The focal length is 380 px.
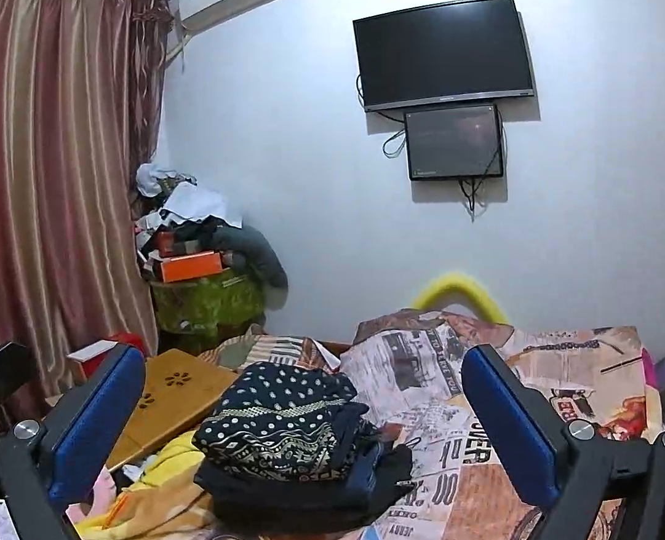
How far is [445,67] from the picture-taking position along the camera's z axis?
1316 mm

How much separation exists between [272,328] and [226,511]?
5.364 feet

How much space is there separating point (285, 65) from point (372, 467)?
5.842ft

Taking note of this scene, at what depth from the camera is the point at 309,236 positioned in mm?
1866

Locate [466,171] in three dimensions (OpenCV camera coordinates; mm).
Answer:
(531, -374, 1392)

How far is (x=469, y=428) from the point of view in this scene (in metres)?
0.575

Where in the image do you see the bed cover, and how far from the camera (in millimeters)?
(466, 482), 464 millimeters

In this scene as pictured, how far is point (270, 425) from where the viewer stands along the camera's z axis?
47.7 centimetres

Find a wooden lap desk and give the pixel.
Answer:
(171, 396)

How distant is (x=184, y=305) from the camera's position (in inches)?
67.65

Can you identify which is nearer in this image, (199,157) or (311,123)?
(311,123)

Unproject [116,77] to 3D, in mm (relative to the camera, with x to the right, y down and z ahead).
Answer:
(-1215, -1087, 1703)

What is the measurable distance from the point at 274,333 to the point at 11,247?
1454 millimetres

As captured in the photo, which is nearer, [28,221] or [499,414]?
[499,414]

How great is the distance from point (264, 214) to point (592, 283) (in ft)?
5.287

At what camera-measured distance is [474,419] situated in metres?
0.612

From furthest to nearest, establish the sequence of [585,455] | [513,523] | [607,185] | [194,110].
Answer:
[194,110]
[607,185]
[513,523]
[585,455]

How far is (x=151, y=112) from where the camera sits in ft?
6.400

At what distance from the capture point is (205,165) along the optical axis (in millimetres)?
2050
